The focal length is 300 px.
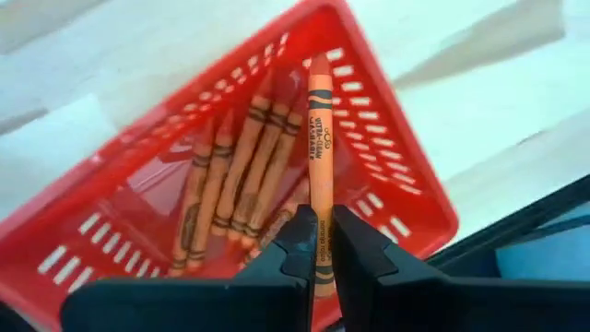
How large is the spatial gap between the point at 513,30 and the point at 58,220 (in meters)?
0.255

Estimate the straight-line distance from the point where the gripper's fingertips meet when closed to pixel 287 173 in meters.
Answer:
0.064

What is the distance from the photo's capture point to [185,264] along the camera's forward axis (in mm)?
169

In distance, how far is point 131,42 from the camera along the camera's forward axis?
5.38 inches

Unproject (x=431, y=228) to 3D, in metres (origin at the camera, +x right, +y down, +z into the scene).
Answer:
(0.062, 0.028, 0.137)

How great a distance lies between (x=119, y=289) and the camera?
0.034 meters

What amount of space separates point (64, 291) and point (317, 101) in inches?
4.95

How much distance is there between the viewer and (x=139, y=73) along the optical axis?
141 mm

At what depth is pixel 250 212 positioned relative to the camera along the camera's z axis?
167mm

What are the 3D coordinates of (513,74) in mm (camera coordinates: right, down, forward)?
(133, -58, 181)

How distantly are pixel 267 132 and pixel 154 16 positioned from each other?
2.93 inches

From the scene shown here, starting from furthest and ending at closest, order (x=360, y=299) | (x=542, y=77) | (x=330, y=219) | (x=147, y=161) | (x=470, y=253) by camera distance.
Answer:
1. (x=470, y=253)
2. (x=542, y=77)
3. (x=147, y=161)
4. (x=330, y=219)
5. (x=360, y=299)

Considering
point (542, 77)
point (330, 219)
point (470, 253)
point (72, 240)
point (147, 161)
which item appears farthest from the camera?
point (470, 253)

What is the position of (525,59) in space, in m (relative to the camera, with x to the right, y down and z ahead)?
(0.139, -0.066, 0.179)

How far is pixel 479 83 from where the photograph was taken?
0.585 ft

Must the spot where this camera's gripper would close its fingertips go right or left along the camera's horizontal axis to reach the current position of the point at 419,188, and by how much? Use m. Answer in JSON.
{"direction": "right", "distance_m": 0.043}

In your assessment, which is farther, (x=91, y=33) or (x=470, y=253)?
(x=470, y=253)

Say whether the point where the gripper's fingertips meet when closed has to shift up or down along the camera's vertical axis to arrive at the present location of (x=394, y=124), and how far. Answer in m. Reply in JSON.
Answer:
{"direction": "up", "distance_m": 0.036}

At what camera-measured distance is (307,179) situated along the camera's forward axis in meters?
0.173

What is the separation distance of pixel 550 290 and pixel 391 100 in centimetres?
8.3

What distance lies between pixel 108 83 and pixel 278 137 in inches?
3.37

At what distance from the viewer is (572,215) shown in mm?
220

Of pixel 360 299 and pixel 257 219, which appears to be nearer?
pixel 360 299

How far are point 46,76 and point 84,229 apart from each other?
0.072 metres

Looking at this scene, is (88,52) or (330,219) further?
(88,52)

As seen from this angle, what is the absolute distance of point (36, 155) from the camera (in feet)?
0.472

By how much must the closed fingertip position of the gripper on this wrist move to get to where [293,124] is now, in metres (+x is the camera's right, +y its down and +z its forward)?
(-0.012, -0.042, 0.048)
